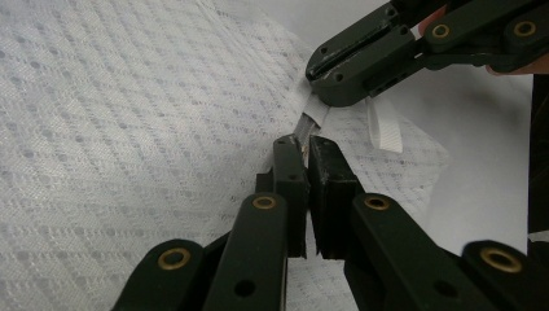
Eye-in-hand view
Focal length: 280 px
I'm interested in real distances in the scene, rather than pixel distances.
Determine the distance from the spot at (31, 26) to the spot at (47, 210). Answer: 6.1 cm.
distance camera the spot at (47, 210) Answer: 7.7 cm.
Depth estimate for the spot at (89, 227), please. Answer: 8.0 cm.
